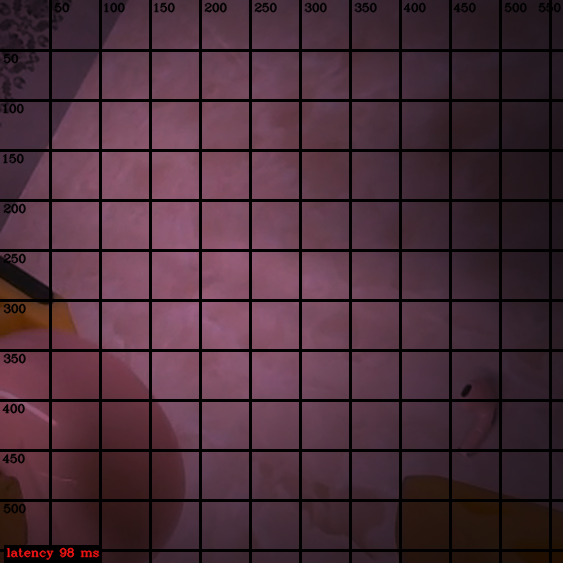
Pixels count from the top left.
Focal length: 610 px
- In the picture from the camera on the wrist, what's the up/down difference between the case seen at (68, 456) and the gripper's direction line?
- Up by 5 mm.
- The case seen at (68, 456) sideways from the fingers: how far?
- Left by 23 mm.
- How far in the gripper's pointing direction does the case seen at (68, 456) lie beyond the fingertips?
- About 6 mm.
